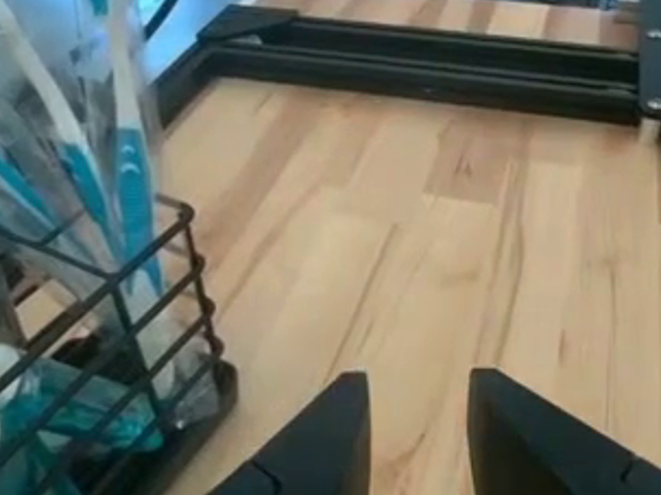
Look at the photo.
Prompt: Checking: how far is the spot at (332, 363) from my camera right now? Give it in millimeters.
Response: Somewhere near 318 millimeters.

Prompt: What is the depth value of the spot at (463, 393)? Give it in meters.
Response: Looks like 0.301 meters.

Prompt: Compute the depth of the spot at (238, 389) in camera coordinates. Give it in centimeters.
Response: 30.9 centimeters, roughly.

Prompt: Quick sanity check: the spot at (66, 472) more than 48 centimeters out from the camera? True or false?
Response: False

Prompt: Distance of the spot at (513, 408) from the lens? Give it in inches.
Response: That's 3.4 inches.

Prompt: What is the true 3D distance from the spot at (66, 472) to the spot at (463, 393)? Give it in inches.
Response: I'd say 6.3 inches.

